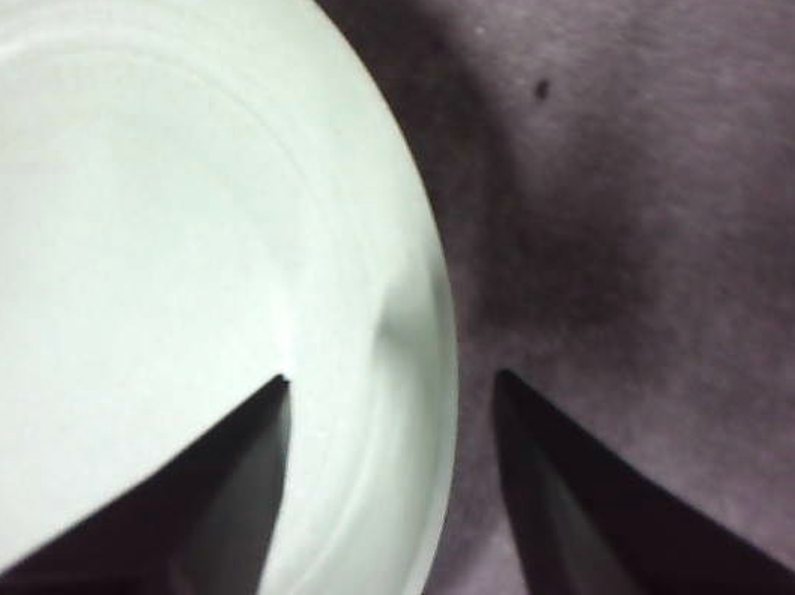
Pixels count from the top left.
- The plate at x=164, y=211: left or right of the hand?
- Left.
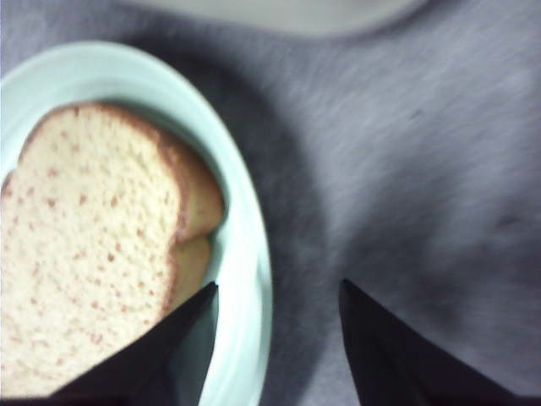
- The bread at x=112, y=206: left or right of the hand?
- Left.
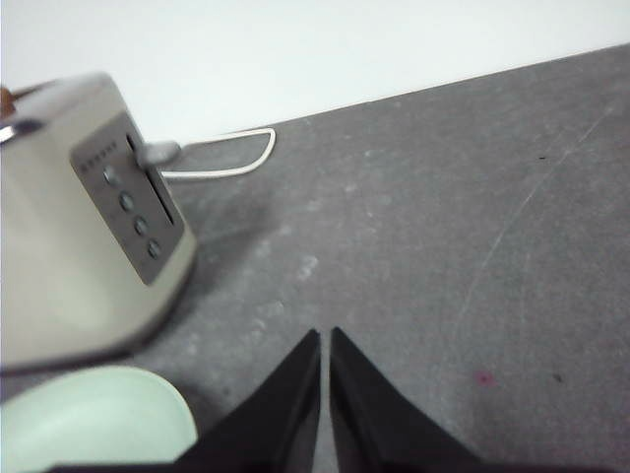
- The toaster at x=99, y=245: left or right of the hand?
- Left.
